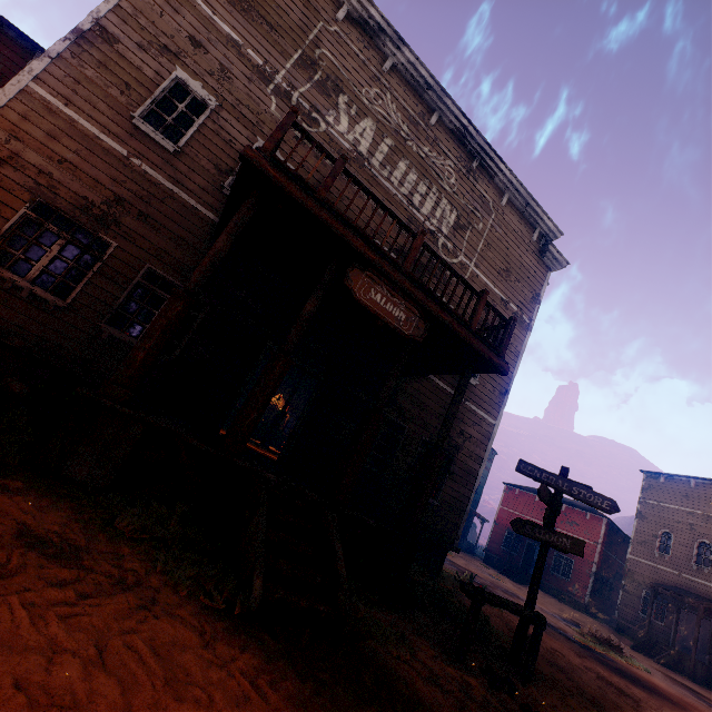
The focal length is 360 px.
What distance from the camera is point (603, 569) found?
26.8m

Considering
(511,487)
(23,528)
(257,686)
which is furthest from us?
(511,487)

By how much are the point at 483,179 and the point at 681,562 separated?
87.2ft

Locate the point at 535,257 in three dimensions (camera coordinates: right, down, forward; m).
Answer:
(6.72, -3.68, 13.32)

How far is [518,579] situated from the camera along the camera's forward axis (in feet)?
85.0

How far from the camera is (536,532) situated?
21.1 feet

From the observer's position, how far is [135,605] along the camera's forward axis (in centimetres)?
258

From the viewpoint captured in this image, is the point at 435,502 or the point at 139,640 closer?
the point at 139,640

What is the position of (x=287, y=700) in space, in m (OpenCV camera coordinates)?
(-0.46, 2.32, 2.40)

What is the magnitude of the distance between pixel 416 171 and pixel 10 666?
39.3ft

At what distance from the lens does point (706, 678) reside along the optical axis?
1862cm

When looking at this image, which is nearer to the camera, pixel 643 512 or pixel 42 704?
pixel 42 704

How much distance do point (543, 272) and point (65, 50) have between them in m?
14.5

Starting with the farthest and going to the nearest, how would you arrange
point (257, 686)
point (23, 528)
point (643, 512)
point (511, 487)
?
point (511, 487)
point (643, 512)
point (23, 528)
point (257, 686)

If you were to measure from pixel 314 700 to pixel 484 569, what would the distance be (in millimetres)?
24700

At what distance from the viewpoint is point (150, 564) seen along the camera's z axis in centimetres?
325

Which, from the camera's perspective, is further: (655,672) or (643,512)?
(643,512)

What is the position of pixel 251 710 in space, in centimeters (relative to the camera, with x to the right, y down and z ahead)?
(-64, 218, 219)

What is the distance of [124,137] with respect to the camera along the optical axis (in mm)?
7090

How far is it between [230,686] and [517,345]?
40.6 ft

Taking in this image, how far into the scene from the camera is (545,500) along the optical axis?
21.1ft

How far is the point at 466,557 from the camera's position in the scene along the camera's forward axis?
83.6ft

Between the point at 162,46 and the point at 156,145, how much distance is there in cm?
221
